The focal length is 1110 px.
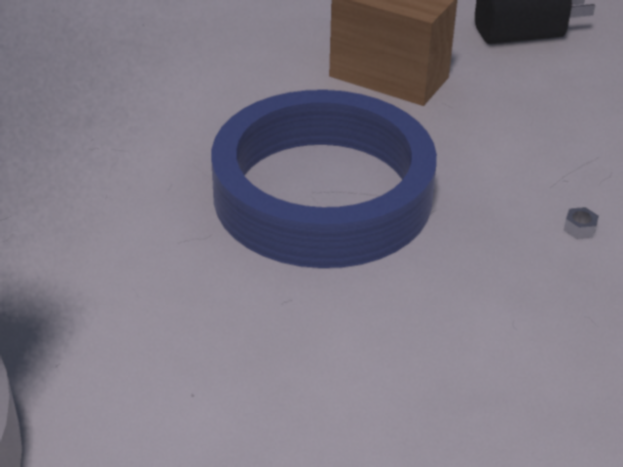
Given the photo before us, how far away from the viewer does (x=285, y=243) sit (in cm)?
45.4

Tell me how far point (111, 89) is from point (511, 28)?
8.31 inches

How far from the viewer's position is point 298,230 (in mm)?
447

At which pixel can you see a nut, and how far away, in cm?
(580, 223), 47.3 cm

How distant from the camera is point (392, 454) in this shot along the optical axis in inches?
15.22

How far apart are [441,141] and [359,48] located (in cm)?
6.5

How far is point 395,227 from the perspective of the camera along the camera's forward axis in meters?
0.458

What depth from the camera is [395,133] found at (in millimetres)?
499

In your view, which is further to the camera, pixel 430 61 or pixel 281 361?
pixel 430 61

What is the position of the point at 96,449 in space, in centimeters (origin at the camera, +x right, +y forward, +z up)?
(-7.5, 38.7, -7.5)

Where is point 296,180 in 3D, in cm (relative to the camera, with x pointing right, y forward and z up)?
(-0.7, 50.4, 2.4)

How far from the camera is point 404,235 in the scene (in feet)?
1.529

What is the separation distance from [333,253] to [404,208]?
3.4 cm

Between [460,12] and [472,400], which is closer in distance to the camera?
[472,400]

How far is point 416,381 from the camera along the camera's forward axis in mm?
413

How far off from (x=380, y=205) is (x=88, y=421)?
5.70 inches

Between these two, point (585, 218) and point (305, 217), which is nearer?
point (305, 217)

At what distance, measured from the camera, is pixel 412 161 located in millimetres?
477
